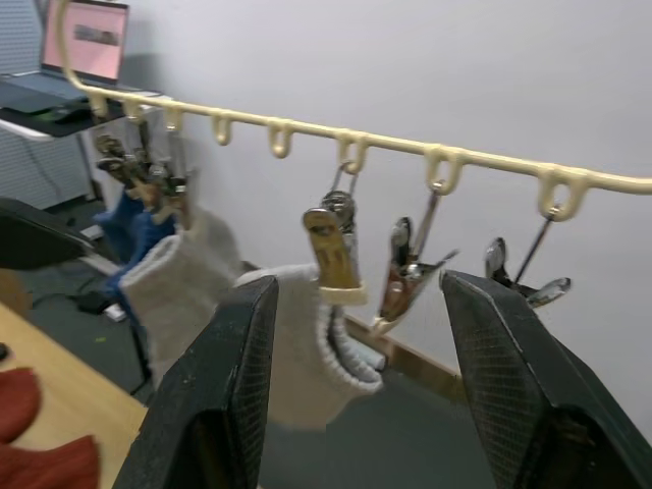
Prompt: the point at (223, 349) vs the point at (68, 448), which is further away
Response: point at (68, 448)

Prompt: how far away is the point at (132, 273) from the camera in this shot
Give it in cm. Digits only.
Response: 22.9

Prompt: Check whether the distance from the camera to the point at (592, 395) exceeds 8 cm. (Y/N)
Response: N

